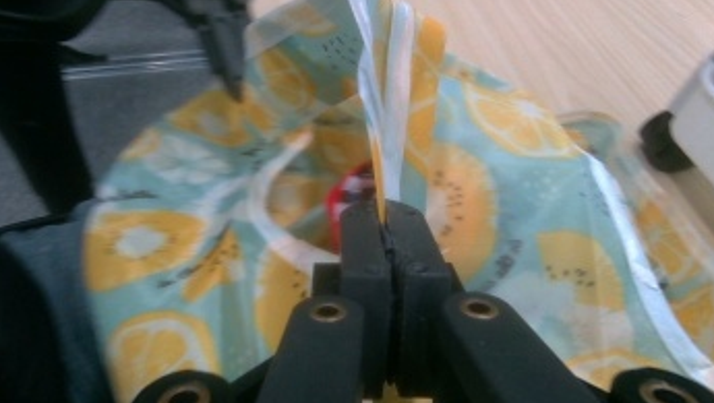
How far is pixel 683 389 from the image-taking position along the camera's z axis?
5.8 centimetres

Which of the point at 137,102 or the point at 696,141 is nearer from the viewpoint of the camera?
the point at 696,141

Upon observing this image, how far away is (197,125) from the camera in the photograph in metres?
0.233

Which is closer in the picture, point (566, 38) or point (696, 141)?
point (696, 141)

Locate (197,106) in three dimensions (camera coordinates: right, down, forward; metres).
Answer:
(-0.084, -0.050, 0.234)

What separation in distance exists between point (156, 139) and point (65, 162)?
0.304 metres

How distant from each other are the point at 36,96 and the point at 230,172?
29.6 centimetres

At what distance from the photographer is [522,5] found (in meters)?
0.413

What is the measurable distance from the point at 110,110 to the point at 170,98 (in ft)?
0.564

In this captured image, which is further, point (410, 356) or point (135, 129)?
point (135, 129)

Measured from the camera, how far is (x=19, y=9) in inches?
12.12

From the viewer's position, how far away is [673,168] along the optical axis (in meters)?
0.296

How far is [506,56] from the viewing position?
0.368m

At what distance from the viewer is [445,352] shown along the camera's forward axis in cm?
6.8

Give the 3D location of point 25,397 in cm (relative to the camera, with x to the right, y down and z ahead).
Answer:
(-17.5, 10.4, 22.7)

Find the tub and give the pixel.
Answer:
(354,193)

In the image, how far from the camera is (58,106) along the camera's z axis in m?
0.418

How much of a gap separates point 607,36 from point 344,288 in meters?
0.410
